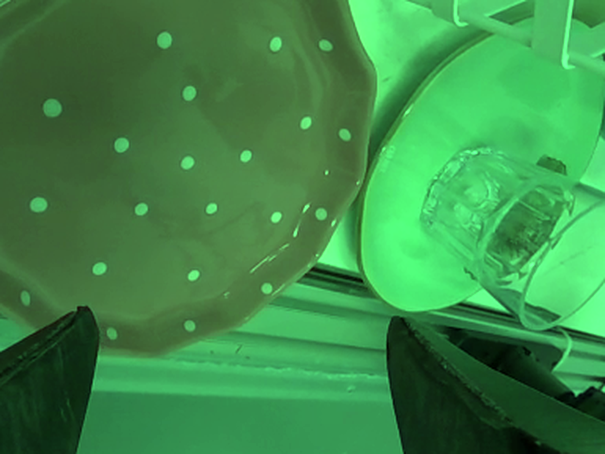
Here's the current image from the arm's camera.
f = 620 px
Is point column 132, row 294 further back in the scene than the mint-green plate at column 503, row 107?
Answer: Nope
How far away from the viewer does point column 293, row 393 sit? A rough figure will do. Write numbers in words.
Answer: Forty-three centimetres
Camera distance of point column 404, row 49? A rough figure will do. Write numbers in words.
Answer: Thirty-two centimetres
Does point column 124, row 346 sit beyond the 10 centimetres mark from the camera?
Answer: Yep
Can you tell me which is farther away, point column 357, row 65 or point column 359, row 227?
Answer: Point column 359, row 227
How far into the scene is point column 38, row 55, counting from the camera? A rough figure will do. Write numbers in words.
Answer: Twenty-two centimetres
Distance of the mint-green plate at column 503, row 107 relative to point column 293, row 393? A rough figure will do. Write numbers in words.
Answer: Twenty-three centimetres
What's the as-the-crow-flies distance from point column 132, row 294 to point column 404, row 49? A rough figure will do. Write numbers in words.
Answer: Nineteen centimetres
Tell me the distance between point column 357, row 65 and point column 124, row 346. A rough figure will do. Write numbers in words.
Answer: Seventeen centimetres
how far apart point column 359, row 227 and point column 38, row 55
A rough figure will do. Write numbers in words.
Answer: Nineteen centimetres
